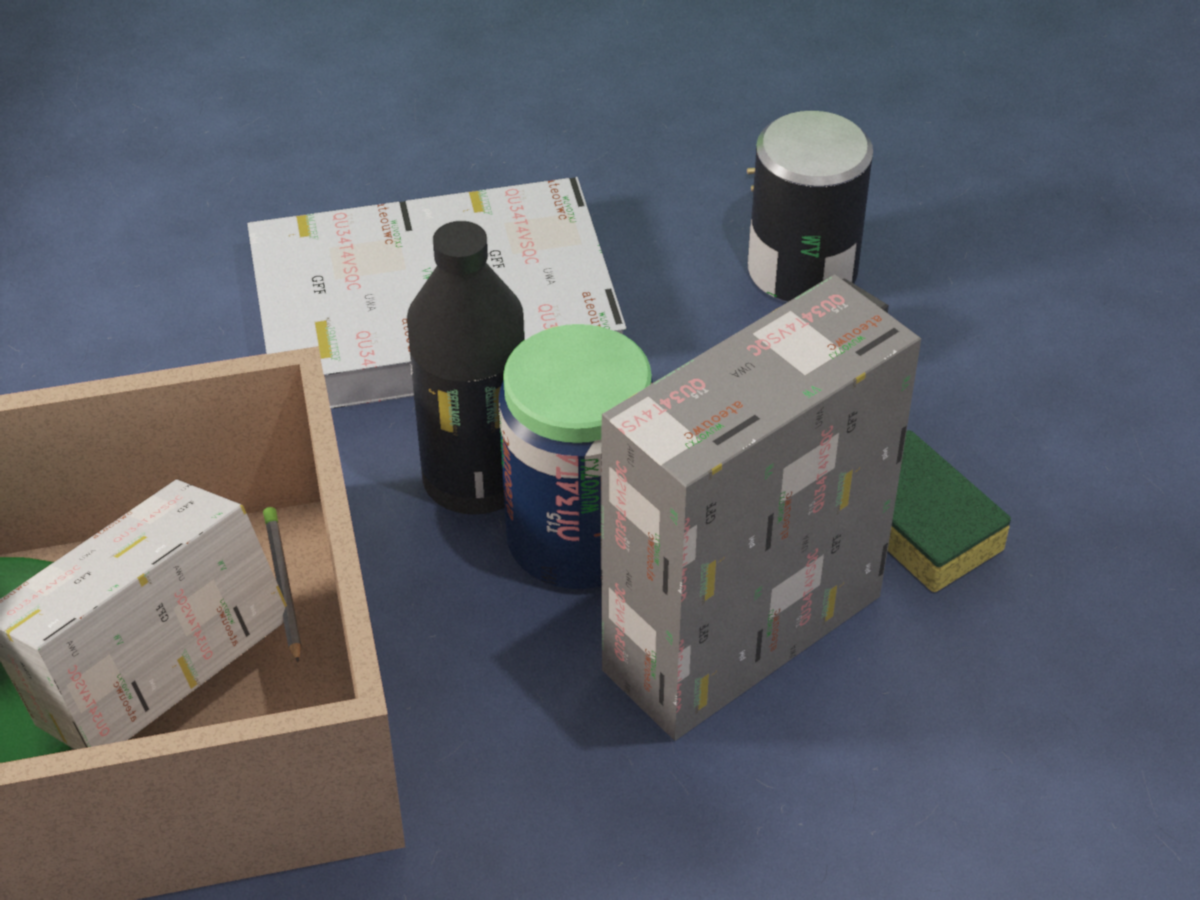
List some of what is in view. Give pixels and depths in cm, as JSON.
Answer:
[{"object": "pencil", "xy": [282, 580], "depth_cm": 111.3}, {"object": "box", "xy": [751, 501], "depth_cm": 100.2}]

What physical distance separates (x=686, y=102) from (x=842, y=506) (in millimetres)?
511

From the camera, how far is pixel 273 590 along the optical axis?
1095mm

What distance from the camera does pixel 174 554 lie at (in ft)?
3.434

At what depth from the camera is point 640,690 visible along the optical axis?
3.634 feet

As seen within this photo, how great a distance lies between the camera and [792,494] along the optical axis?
102.6 centimetres

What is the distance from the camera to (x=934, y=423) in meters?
1.267

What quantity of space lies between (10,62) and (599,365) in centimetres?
65.9

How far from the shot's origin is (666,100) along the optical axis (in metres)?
1.491

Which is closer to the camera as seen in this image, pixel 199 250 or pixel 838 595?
pixel 838 595

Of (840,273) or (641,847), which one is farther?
(840,273)

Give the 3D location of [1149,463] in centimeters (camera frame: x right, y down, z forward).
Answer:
(33.9, 0.8, 124.4)

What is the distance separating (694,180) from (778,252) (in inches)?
5.62

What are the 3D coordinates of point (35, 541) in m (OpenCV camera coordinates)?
(-0.333, 0.054, 1.190)

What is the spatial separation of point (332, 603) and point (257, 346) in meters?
0.226

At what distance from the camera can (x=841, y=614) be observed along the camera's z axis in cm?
115.1

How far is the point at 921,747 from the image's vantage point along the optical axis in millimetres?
1102
